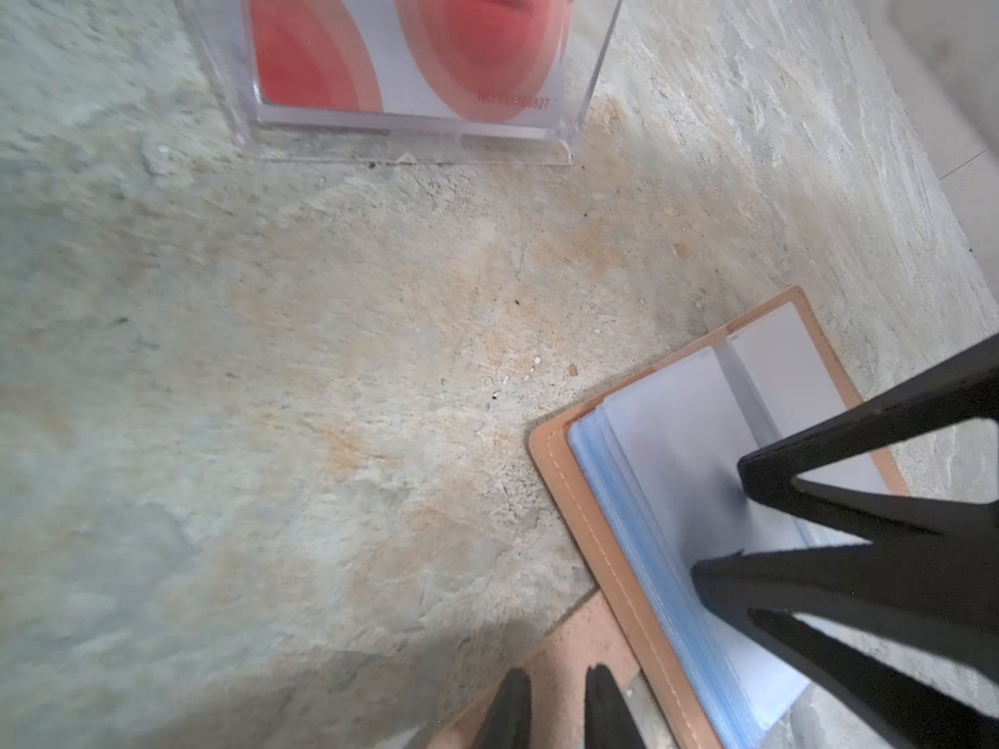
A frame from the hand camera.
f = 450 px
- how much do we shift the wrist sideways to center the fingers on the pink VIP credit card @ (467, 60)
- 2.6 cm left, more or less.
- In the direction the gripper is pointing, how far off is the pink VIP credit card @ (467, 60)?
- 9.7 cm.
